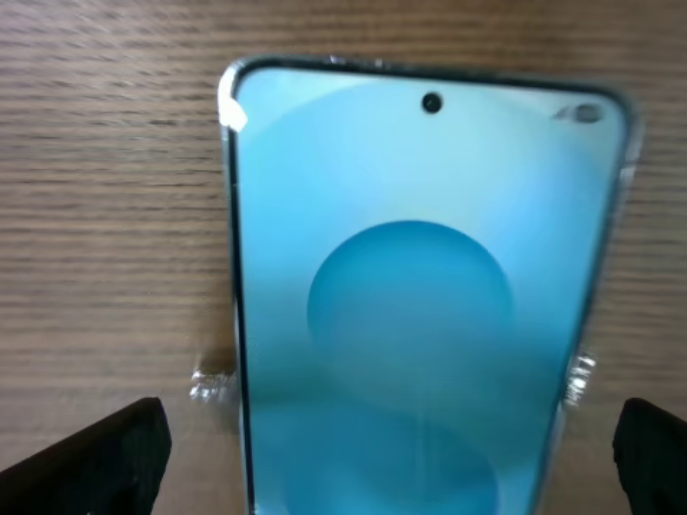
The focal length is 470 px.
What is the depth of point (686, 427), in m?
0.077
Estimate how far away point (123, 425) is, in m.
0.081
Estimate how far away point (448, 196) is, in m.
0.082
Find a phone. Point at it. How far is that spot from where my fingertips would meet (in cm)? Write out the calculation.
Where the fingertips would meet: at (393, 423), depth ≈ 9.5 cm
Phone: at (427, 179), depth ≈ 8.1 cm
Ahead = object depth - fingertip depth = 8.1 - 9.5 = -1.4 cm
Right of the fingertips ≈ 0.6 cm
Down from the fingertips ≈ -4.8 cm
Total distance = √(ahead² + right² + down²) = √((-1.4)² + 0.6² + (-4.8)²) = 5.0 cm
